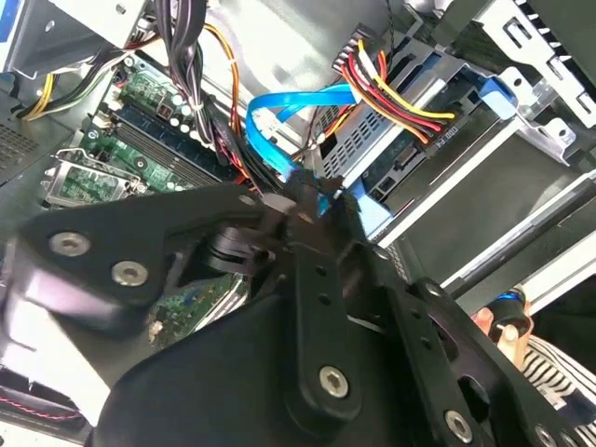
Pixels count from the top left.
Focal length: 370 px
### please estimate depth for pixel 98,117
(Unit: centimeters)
28.3 centimeters

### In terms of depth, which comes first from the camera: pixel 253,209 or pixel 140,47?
pixel 253,209

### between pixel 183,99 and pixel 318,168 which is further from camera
pixel 183,99

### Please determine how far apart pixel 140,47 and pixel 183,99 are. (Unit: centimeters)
4.8 centimeters

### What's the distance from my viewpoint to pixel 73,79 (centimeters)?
29.0 centimeters

